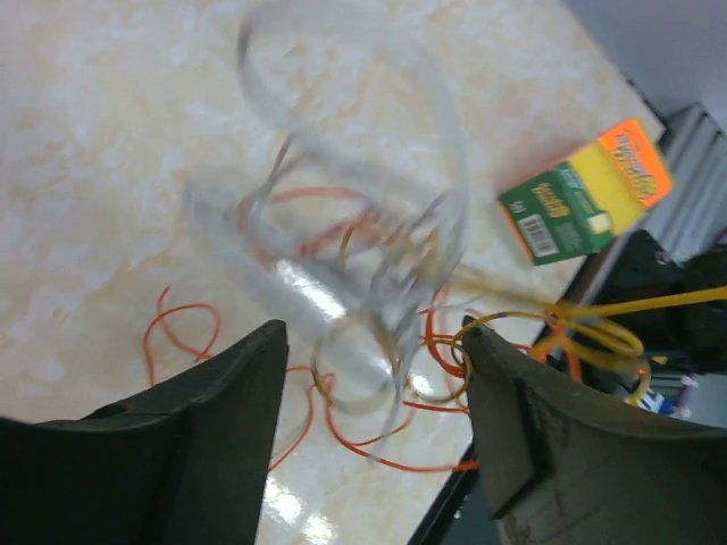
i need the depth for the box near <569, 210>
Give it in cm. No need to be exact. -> It's 33 centimetres away.
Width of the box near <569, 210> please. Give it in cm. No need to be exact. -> About 7 centimetres, judging by the image.
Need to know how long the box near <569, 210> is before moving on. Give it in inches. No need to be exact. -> That's around 5 inches.
